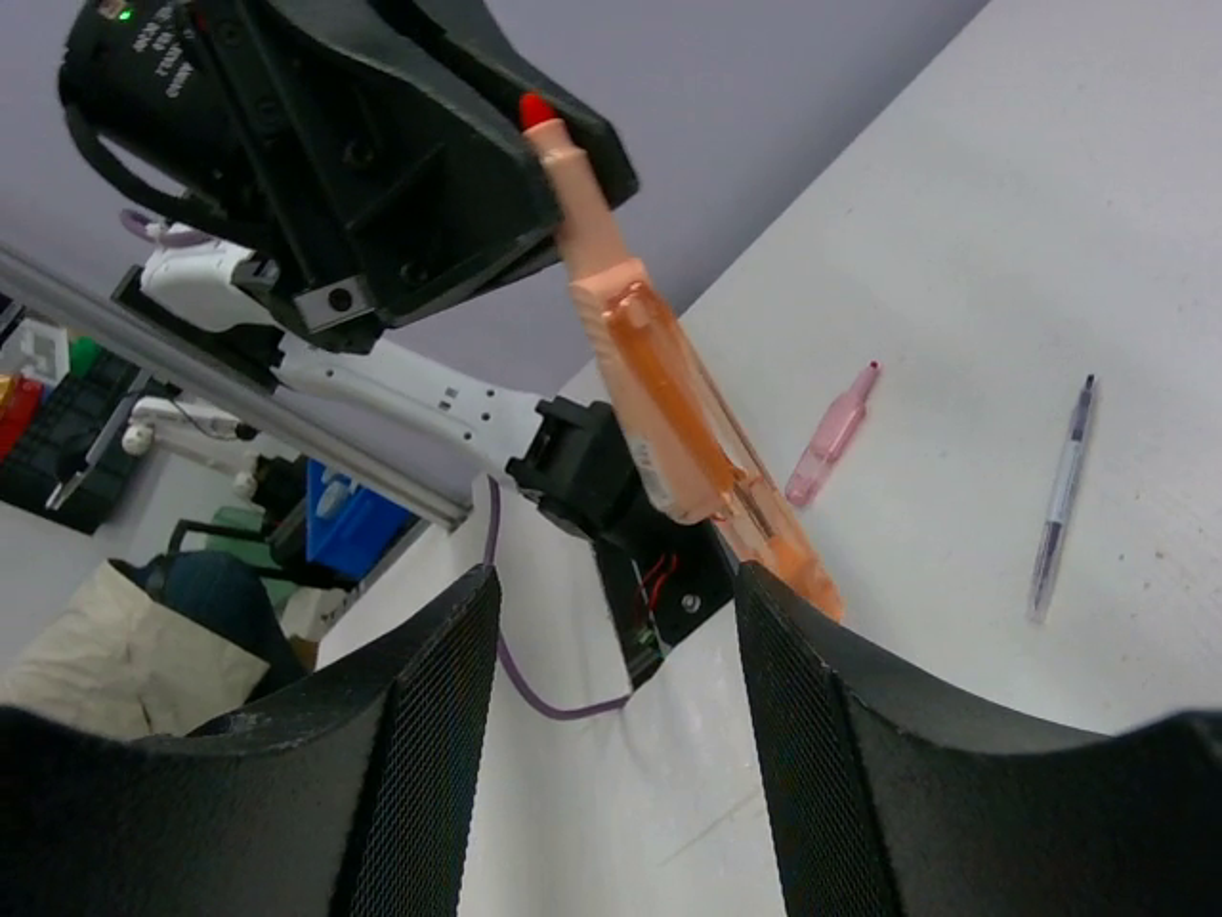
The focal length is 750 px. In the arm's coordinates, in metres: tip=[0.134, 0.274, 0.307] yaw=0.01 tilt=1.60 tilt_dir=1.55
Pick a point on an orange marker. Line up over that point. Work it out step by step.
Orange marker: pixel (701, 472)
Where the gripper would land: (1130, 859)
Error right in the picture ≈ 0.026 m (as if seen from straight overhead; perspective puts the point's pixel left of the landing spot)
Error up in the picture ≈ 0.003 m
Picture right, in the arm's axes = (cos(yaw), sin(yaw)) = (cos(0.01), sin(0.01)) = (1.000, 0.010)
Picture up, in the arm's axes = (-sin(yaw), cos(yaw)) = (-0.010, 1.000)
Move = error right × picture right + error up × picture up = 0.026 × (1.000, 0.010) + 0.003 × (-0.010, 1.000) = (0.026, 0.003) m
New position = tip + move = (0.134, 0.274) + (0.026, 0.003) = (0.160, 0.277) m
Distance to move = √(0.026² + 0.003²) = 0.026 m
Lined up to begin with (within 0.02 m)? 0.026 ≥ 0.02, so no
